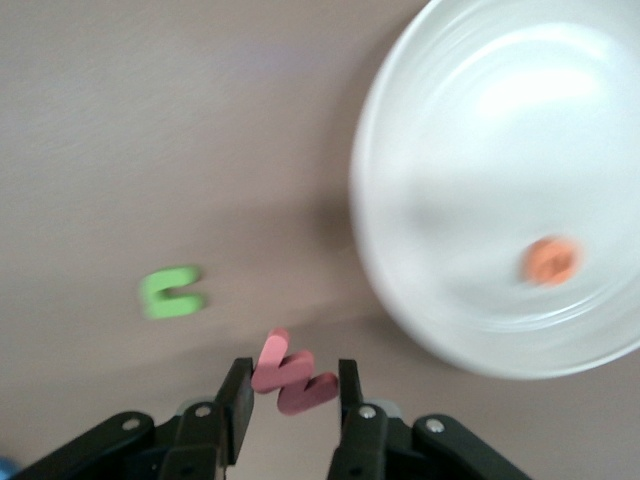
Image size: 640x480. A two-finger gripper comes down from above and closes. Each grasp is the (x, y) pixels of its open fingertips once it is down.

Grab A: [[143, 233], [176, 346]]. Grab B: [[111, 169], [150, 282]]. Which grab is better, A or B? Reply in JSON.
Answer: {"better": "A", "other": "finger_hits_object"}

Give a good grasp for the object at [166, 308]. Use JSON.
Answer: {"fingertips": [[126, 298], [220, 280]]}

